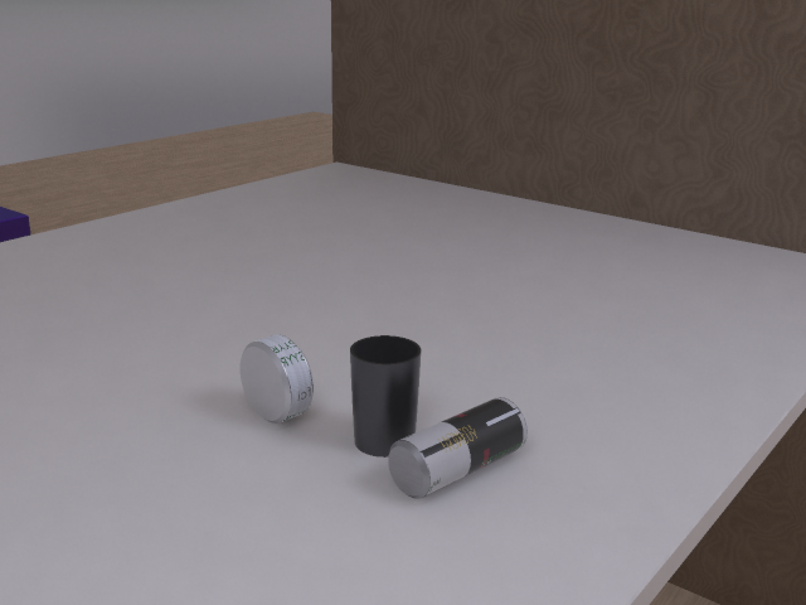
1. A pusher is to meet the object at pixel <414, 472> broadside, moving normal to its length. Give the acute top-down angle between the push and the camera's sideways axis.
48°
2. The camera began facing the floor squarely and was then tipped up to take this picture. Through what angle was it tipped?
69°
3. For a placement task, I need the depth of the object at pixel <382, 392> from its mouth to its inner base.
0.095 metres
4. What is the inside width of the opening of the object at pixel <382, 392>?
0.061 metres
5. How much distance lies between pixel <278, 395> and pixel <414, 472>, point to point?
0.179 metres
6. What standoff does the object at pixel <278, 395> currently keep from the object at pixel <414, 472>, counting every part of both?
0.126 metres
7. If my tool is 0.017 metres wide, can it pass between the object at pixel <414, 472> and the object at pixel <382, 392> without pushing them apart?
yes
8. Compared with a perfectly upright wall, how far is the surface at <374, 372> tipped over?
2°
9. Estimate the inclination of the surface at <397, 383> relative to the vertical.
2°
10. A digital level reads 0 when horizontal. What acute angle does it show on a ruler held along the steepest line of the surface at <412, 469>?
90°
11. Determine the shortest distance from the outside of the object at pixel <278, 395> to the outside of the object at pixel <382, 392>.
0.045 metres
